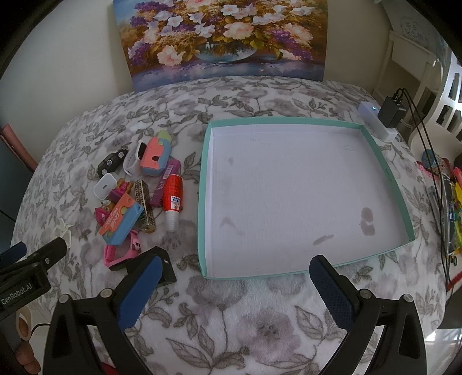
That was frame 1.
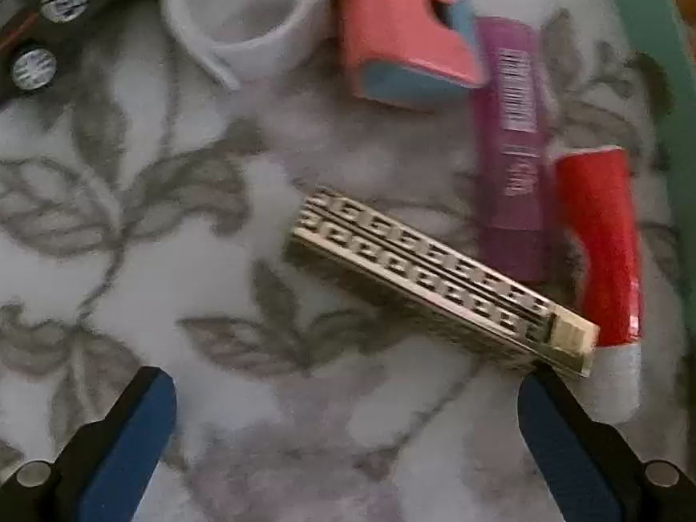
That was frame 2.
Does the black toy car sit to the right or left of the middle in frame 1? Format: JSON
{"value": "left"}
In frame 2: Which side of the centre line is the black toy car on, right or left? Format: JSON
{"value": "left"}
